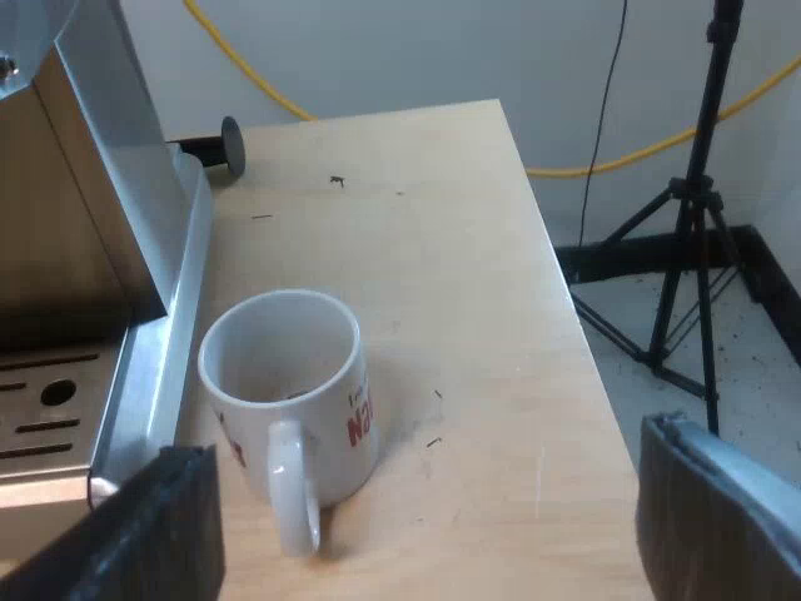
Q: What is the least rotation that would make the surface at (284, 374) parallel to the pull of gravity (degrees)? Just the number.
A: 1
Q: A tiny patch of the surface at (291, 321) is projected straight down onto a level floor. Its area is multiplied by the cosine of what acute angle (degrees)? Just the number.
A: 83
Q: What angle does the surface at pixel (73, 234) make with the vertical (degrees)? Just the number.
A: 3
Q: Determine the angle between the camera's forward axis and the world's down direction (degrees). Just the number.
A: 47
